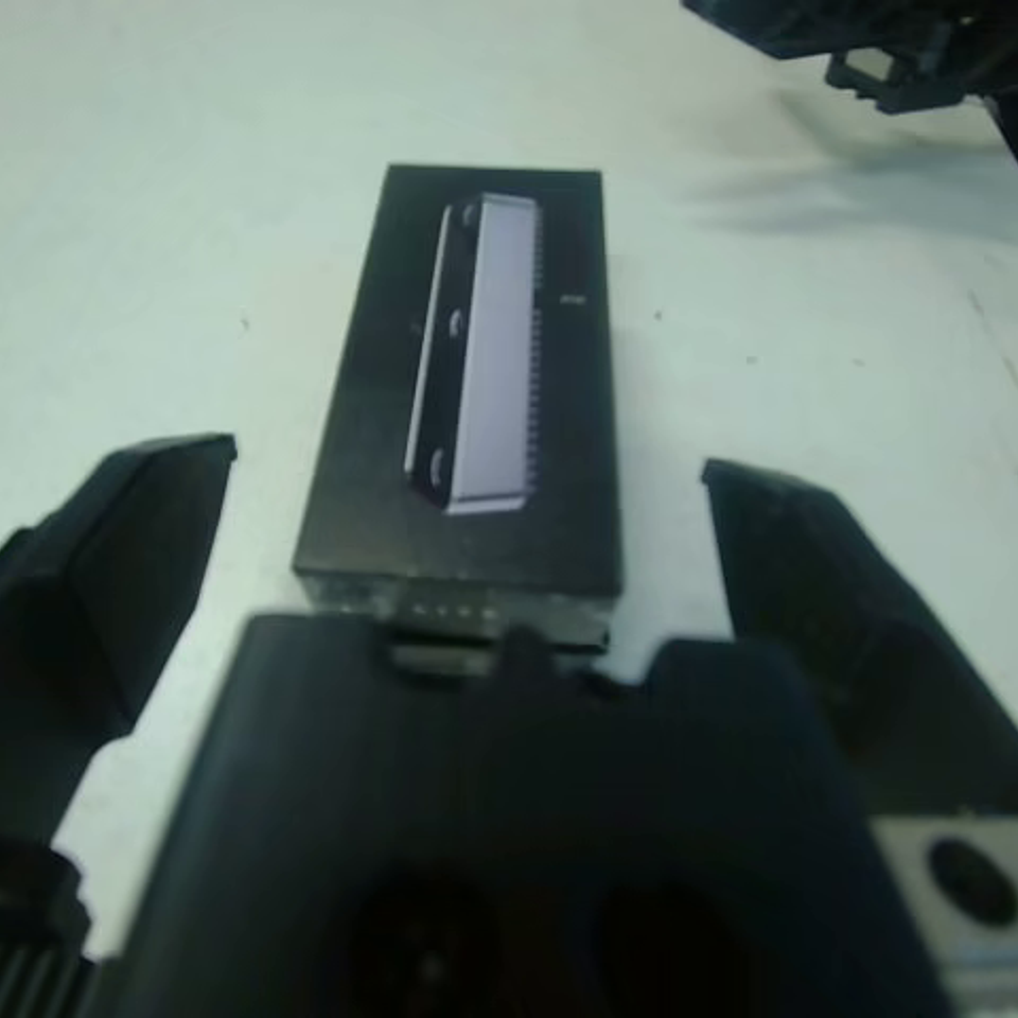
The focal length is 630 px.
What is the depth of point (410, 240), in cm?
14.2
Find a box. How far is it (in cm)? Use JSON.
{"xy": [459, 520], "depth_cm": 10.7}
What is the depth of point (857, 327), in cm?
20.6
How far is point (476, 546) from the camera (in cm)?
10.5
